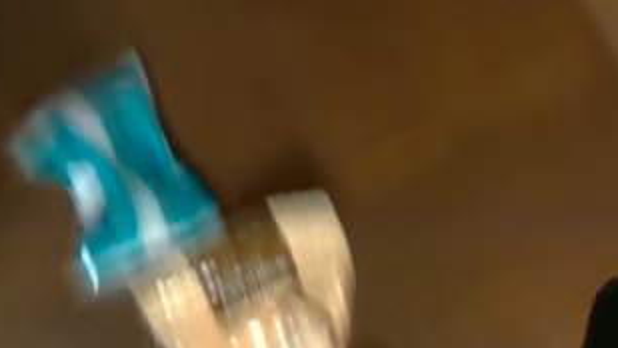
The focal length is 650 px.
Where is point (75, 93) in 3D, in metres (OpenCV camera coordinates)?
(-0.184, -0.063, 0.490)

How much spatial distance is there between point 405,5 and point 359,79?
81mm

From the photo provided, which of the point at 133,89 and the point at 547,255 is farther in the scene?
the point at 547,255

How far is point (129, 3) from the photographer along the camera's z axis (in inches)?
20.13

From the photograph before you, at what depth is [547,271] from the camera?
0.53m

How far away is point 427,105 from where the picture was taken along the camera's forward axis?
1.778ft

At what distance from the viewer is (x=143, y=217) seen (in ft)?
1.43

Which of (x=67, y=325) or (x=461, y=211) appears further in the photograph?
(x=461, y=211)

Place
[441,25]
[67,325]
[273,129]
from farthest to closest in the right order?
[441,25]
[273,129]
[67,325]

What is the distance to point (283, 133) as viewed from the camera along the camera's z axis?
51.5 cm

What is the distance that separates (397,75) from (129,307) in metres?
0.28

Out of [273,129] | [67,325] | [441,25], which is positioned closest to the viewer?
[67,325]

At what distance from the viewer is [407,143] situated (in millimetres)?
533

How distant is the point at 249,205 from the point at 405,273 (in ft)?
0.42

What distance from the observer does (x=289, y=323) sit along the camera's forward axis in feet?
1.53

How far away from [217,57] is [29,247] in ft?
0.67

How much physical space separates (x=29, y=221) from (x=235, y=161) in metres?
0.16

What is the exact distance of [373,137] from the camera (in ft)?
1.73

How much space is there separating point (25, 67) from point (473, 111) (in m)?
0.36

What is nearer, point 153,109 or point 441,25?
point 153,109

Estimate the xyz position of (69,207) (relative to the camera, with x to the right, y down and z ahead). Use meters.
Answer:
(-0.180, 0.025, 0.475)

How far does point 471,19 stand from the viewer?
0.56 meters

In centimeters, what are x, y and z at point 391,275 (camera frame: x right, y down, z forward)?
(6.0, 7.5, 51.1)
